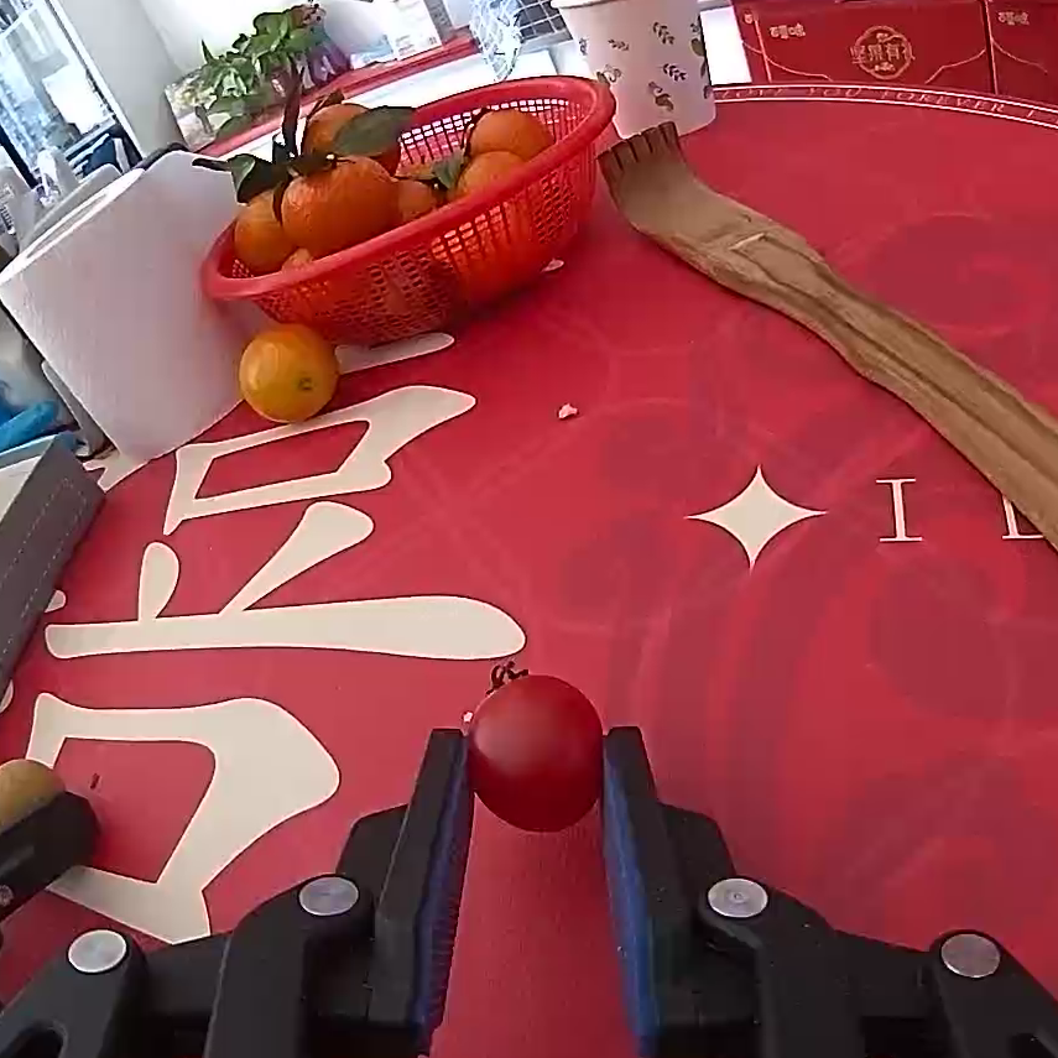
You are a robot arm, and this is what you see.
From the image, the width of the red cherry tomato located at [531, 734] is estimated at 2.1 cm.
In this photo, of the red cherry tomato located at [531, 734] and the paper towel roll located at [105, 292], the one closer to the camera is the red cherry tomato.
